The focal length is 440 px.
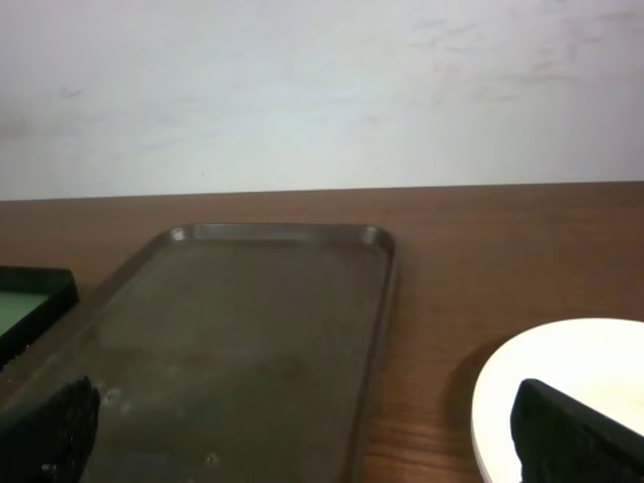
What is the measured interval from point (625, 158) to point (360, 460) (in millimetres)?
517

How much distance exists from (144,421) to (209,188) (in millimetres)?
438

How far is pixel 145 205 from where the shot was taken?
66.1 centimetres

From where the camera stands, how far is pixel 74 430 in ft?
0.28

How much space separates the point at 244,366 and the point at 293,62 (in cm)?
40.4

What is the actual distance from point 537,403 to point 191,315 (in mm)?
363

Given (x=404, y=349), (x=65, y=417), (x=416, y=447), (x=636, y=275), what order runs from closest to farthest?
(x=65, y=417), (x=416, y=447), (x=404, y=349), (x=636, y=275)

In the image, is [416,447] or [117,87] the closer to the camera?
[416,447]

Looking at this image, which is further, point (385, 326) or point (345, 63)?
point (345, 63)

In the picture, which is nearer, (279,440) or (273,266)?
(279,440)

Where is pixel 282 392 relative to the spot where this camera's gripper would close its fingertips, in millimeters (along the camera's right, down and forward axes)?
(-25, 75, 221)

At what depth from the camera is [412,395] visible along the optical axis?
30.5 centimetres

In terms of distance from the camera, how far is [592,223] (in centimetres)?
48.5

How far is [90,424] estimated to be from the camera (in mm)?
92

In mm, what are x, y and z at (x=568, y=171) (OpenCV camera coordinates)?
(319, -91, 577)

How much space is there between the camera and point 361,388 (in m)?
0.31

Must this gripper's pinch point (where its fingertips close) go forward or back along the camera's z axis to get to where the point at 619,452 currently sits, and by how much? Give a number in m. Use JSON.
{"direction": "back", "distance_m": 0.029}

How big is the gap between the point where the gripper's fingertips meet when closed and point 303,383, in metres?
0.24

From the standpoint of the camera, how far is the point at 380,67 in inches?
21.86

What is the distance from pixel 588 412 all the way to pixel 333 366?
0.27 meters

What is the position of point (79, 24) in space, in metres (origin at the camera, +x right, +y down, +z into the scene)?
(-0.339, -0.303, 0.587)

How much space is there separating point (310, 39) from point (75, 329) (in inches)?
16.97

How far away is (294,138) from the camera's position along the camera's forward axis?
61.9cm

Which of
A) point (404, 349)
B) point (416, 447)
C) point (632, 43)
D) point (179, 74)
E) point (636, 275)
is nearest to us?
point (416, 447)

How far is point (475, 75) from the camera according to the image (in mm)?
542

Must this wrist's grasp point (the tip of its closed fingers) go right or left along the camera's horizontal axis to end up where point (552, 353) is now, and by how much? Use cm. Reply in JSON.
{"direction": "right", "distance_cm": 15.7}

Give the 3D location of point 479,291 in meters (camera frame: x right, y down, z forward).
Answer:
(0.141, 0.045, 0.399)
